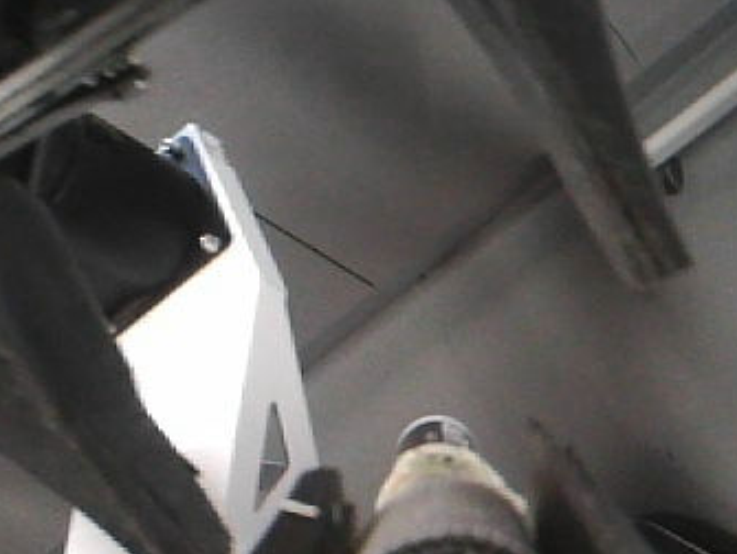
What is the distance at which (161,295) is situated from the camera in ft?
1.771

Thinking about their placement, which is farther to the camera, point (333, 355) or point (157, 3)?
point (333, 355)

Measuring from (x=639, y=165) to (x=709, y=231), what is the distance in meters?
1.071

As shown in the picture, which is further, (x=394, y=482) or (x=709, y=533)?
(x=709, y=533)

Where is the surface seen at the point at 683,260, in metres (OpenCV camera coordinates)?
(0.051, -0.003, 0.175)

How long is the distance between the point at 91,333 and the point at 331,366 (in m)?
1.226

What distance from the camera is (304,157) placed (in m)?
1.155

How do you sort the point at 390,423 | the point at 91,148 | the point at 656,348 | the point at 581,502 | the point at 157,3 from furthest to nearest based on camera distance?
1. the point at 390,423
2. the point at 656,348
3. the point at 91,148
4. the point at 157,3
5. the point at 581,502

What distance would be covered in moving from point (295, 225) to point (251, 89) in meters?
0.212

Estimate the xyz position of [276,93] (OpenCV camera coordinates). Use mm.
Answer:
(-91, -182, 1074)

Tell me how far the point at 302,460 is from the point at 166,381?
0.302ft

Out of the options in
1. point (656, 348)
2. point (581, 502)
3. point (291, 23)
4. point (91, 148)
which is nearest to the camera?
point (581, 502)

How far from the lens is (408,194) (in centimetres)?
124.9

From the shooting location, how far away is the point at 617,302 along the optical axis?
121.8 centimetres

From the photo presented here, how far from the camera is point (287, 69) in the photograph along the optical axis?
3.467 ft

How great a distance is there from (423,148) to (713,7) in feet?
1.153

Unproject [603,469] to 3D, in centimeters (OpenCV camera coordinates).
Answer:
(25.3, 20.7, 115.9)

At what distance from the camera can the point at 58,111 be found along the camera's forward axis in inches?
6.99

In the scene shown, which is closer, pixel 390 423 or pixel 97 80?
pixel 97 80

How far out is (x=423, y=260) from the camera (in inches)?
53.04

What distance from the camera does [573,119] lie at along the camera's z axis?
0.552 feet

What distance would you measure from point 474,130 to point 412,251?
0.644 feet

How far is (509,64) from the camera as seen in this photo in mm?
175
